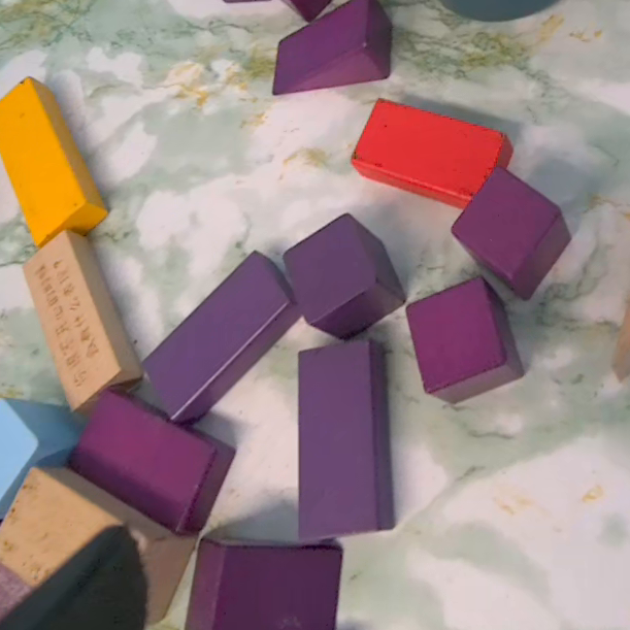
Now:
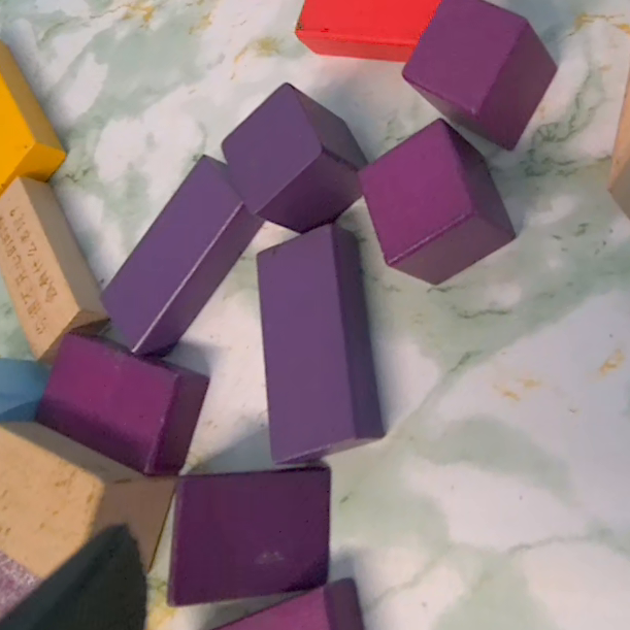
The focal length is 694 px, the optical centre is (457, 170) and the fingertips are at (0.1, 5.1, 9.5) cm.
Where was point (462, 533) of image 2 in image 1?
[455, 620]
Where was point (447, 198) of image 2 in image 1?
[482, 345]
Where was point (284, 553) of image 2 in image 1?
[300, 620]
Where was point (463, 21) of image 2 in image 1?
[508, 198]
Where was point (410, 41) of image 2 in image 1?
[454, 194]
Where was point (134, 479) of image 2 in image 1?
[167, 537]
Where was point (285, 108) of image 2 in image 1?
[345, 236]
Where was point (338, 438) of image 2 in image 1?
[361, 528]
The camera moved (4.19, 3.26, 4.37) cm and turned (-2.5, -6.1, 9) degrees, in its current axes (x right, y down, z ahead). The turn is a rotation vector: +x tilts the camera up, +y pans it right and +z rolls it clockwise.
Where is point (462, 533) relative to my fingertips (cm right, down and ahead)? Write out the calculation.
Same point in image 1: (455, 620)
Lens distortion: small
With the camera's turn undone = (455, 620) rotated by (2.5, 6.1, -9) degrees = (595, 572)
Disparity in x = 595 - 462 = 133 px
Pixels from centre = 595 - 457 = 138 px
Depth = (focal length × move right - pixels from centre × move ahead) / disparity = (694 × 4.19 - 138 × 4.37) / 133 = (2907.86 - 603.06) / 133 = 2304.8 / 133 = 17.3 cm
Right of the camera ≈ 0.1 cm
Down from the camera ≈ 8.5 cm
Offset = (right, down, depth) - fingertips = (0.1, 8.5, 17.3) - (0.1, 5.1, 9.5) = (0.0, 3.4, 7.8) cm
Would closing now pinch that exact spot? no
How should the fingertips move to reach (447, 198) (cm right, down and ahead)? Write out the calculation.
Same point in image 1: (482, 345)
Lens distortion: small
With the camera's turn undone = (482, 345) rotated by (2.5, 6.1, -9) degrees = (581, 303)
Disparity in x = 581 - 447 = 134 px
Pixels from centre = 581 - 457 = 124 px
Depth = (focal length × move right - pixels from centre × move ahead) / disparity = (694 × 4.19 - 124 × 4.37) / 134 = (2907.86 - 541.88) / 134 = 2365.98 / 134 = 17.7 cm
Right of the camera = (x - centre x) × depth / focal length = (447 - 457) × 17.7 / 694 = -0.3 cm
Down from the camera = (y - centre y) × depth / focal length = (198 - 170) × 17.7 / 694 = 0.7 cm
Offset = (right, down, depth) - fingertips = (-0.3, 0.7, 17.7) - (0.1, 5.1, 9.5) = (-0.4, -4.4, 8.2) cm
Would closing now pinch that exact spot? no
